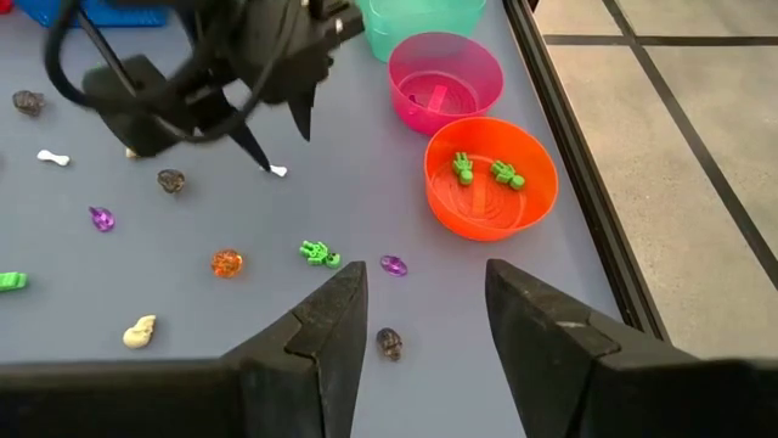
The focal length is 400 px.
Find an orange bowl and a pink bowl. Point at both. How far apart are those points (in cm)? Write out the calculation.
Orange bowl: at (489, 177), depth ~ 38.9 cm
Pink bowl: at (446, 78), depth ~ 44.8 cm
Offset in the image plane ~ 12.2 cm
Depth offset = 44.8 - 38.9 = 5.9 cm
Total distance = sqrt(offset in the image plane**2 + depth offset**2) = sqrt(12.2**2 + 5.9**2) = 13.6 cm
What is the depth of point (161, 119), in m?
0.23
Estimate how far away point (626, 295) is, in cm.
33.7
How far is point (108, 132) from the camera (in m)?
0.37
